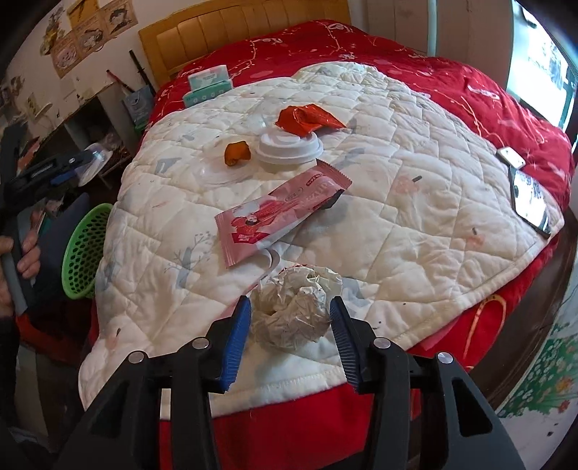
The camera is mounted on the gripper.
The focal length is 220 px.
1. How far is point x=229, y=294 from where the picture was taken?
~6.7 in
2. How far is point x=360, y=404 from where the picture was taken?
~4.6 in
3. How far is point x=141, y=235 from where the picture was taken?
~9.0 in
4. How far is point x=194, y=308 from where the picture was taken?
~6.4 in
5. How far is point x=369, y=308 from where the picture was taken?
~6.2 in
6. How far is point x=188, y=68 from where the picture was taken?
~41.5 in
